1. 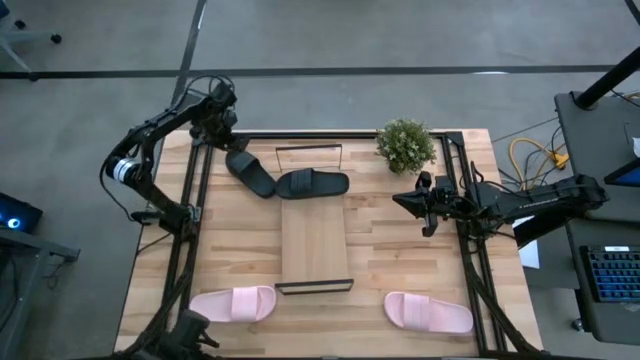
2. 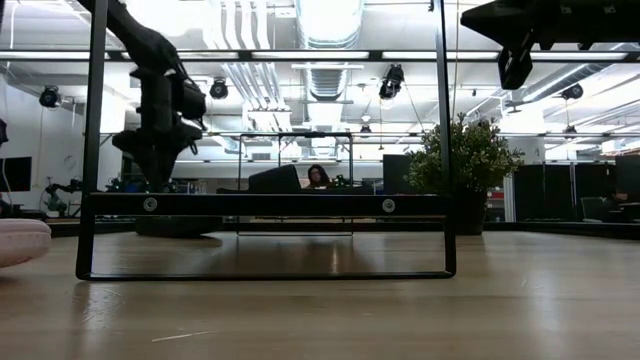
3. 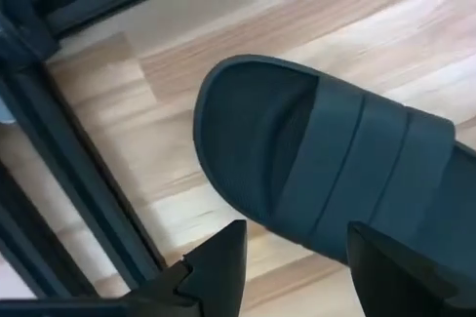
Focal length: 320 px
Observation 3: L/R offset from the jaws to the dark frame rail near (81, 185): 13 cm left
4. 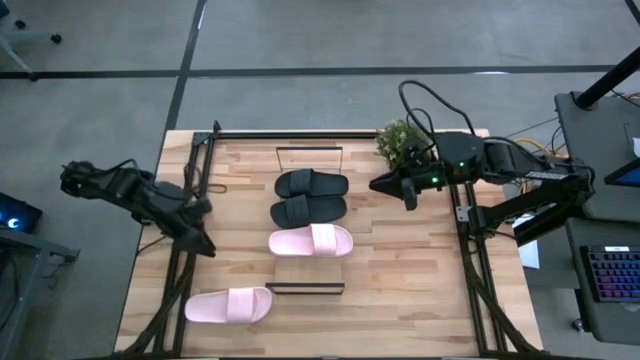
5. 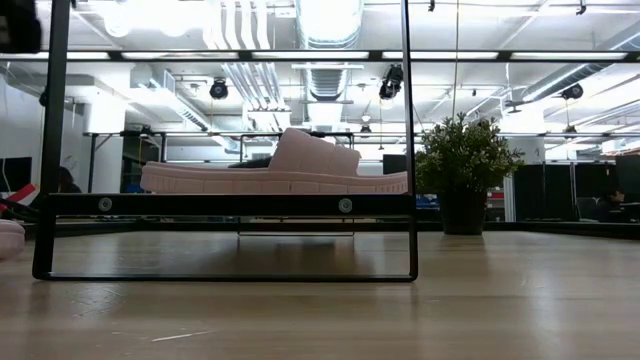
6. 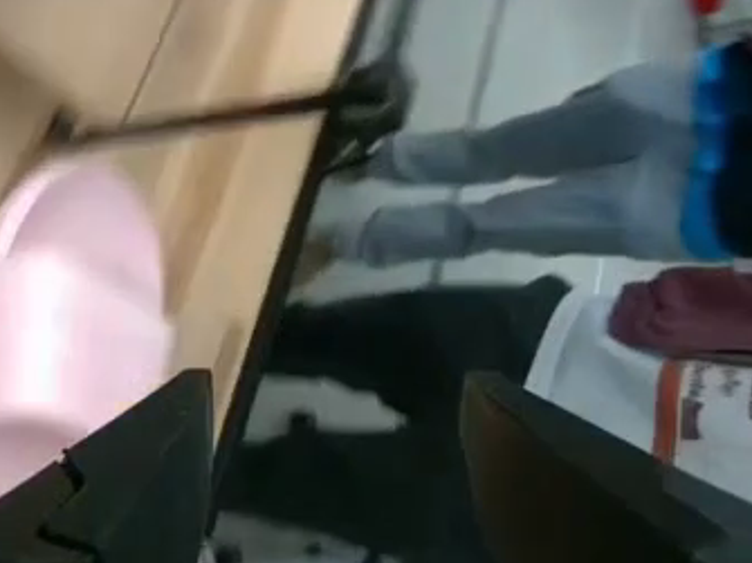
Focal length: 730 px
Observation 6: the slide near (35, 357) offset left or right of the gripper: 11 cm left
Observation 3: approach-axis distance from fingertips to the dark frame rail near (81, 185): 9 cm
